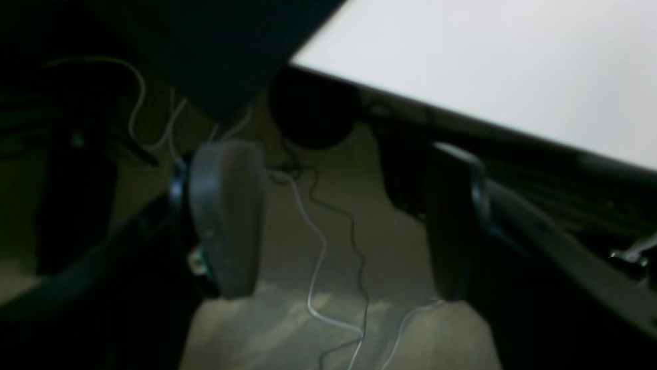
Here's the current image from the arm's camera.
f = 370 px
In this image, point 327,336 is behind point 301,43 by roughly 973 millimeters.
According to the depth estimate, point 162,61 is 143 millimeters from the camera.
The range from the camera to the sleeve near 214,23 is 144 millimeters.
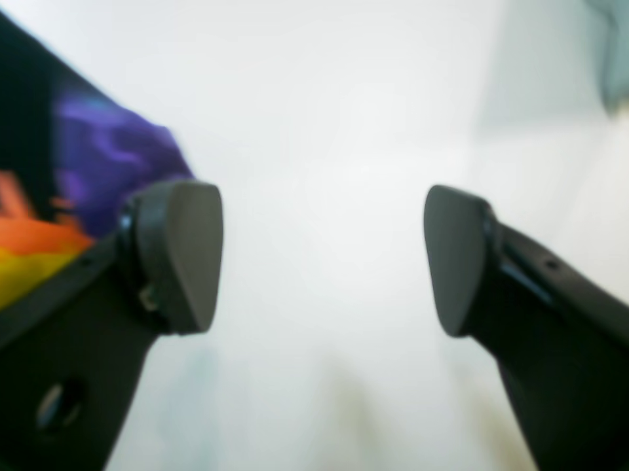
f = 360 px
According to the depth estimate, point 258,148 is 253 millimeters from the camera.
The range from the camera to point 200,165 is 242 millimeters.
